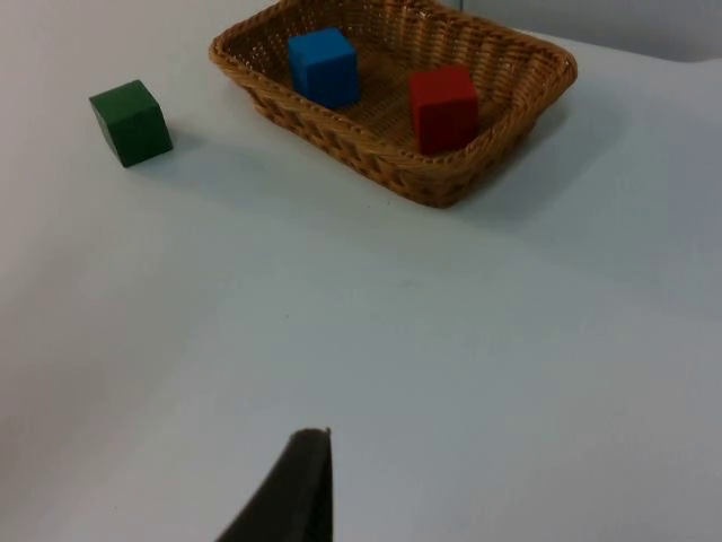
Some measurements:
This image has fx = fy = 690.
**Question:** Which direction, right or left, gets the red cube at [445, 98] over to the green cube at [129, 113]?
(A) right
(B) left
**Answer:** (B) left

**Question:** Please say whether the green cube at [129, 113] is too wide for gripper fingers that open to 3 centimetres.
(A) No
(B) Yes
**Answer:** (B) Yes

**Question:** To get the blue cube at [324, 62] over to the green cube at [129, 113], would it have to go right or left in the image?
(A) right
(B) left
**Answer:** (B) left

